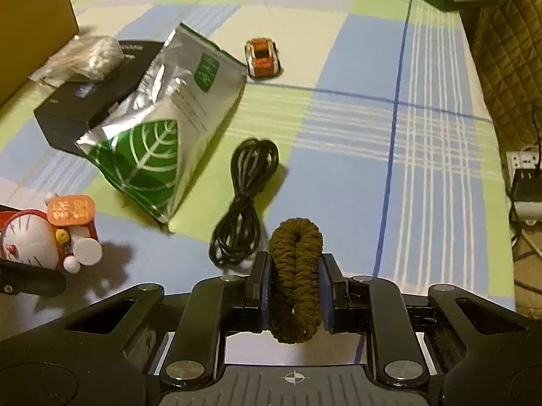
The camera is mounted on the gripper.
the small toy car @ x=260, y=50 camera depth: 35.1cm.
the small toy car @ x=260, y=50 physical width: 3.1cm.
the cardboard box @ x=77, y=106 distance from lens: 26.7cm.
